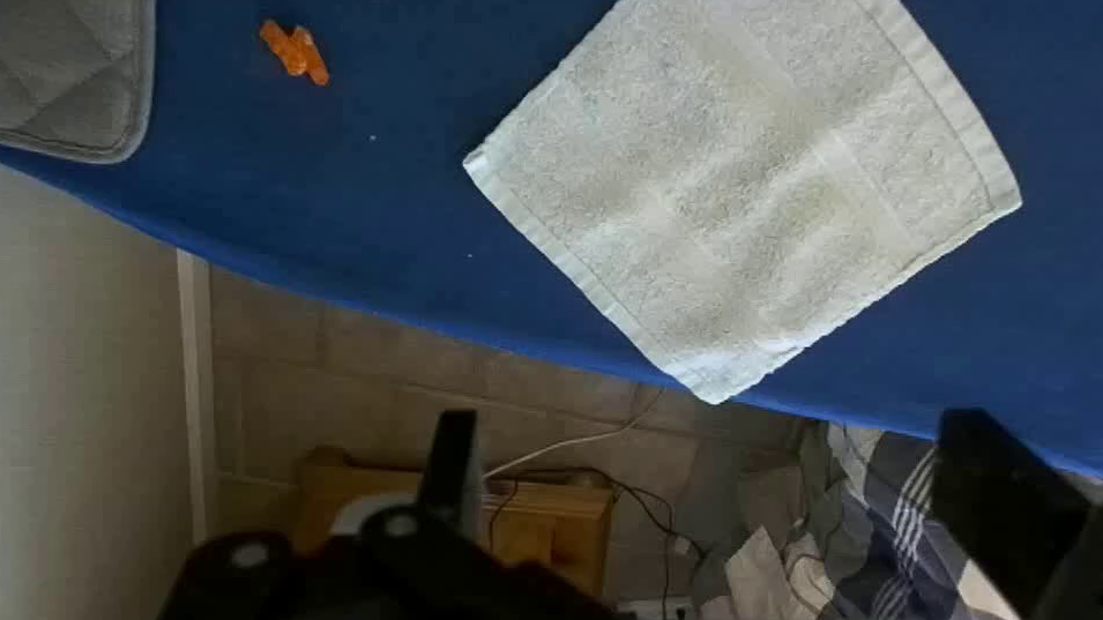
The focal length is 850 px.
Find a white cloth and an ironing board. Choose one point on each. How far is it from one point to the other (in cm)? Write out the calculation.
White cloth: at (744, 164), depth ≈ 47.8 cm
Ironing board: at (1093, 326), depth ≈ 52.1 cm
Offset in the image plane ≈ 24.2 cm
Depth offset = 52.1 - 47.8 = 4.3 cm
Straight-line distance = √(offset in the image plane² + depth offset²) = √(24.2² + 4.3²) = 24.6 cm
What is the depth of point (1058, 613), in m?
0.090
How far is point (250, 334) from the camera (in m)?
1.617
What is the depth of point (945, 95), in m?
0.461
